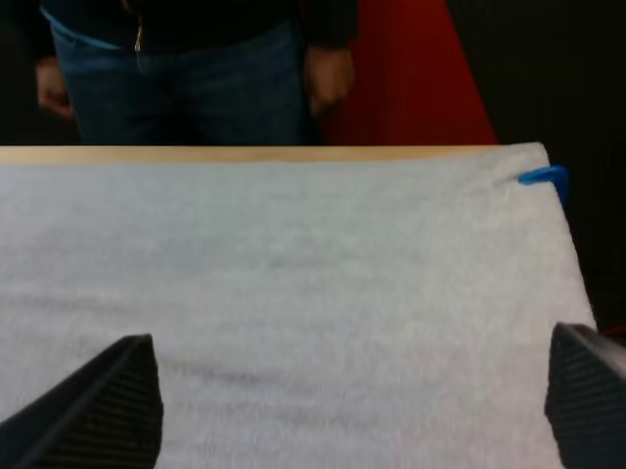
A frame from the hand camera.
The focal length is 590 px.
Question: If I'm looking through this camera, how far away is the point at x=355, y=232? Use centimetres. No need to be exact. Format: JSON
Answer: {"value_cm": 64}

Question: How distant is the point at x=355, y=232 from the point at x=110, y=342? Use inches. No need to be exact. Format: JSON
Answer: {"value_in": 11}

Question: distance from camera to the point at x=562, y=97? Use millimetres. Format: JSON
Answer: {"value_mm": 1072}

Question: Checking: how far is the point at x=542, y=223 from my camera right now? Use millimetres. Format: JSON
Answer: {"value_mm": 628}

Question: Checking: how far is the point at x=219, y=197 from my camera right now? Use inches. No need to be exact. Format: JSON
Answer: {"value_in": 28}

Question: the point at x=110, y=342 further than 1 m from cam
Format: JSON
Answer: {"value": false}

